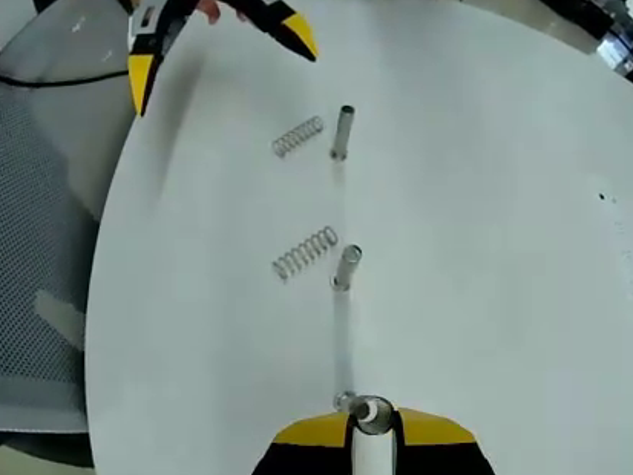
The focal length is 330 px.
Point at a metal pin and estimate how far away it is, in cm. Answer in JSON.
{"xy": [347, 112], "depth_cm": 22.7}
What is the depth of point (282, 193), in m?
0.259
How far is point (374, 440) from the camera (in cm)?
20.9
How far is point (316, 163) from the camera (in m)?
0.275
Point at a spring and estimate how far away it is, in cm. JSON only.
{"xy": [324, 239], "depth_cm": 25.2}
